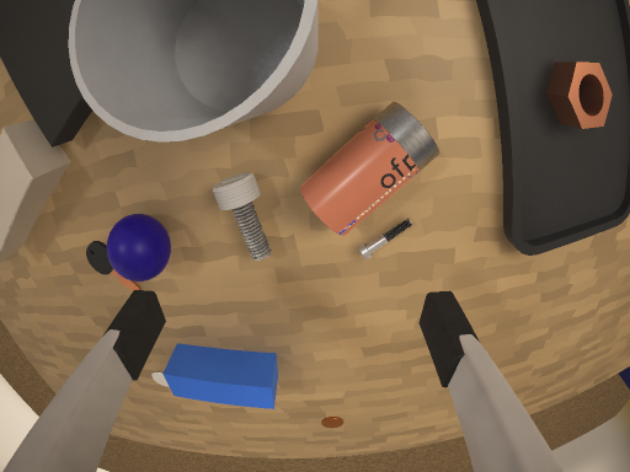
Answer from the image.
Query: Which would the camera see as farther away: the key at (103, 266) or the mug at (190, 62)?
A) the key
B) the mug
Result: A) the key
Query: distance the block at (223, 375) and the battery at (369, 169)
A) 1.4 inches
B) 6.7 inches
C) 3.1 inches
D) 0.7 inches
Result: B) 6.7 inches
Query: Where along the depth axis is the nut at (569, 97), counting from the camera?
A) 9.0 inches
B) 4.4 inches
C) 6.3 inches
Result: B) 4.4 inches
